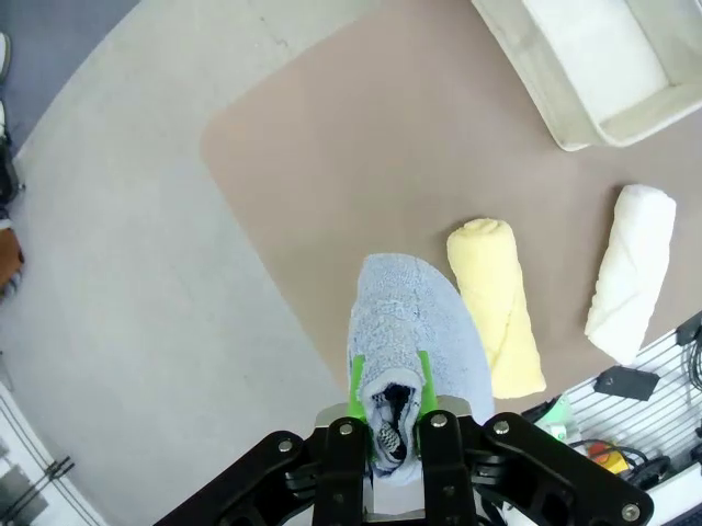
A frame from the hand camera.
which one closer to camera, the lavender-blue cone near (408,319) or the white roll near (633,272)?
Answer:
the lavender-blue cone
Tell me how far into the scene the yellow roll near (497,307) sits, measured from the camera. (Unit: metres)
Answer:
0.435 m
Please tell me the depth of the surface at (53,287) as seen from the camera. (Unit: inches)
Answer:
73.8 in
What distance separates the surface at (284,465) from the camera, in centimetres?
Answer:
9.7 cm
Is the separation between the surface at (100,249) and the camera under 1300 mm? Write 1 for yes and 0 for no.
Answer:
0
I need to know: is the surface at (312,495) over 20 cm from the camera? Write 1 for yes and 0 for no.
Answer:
0
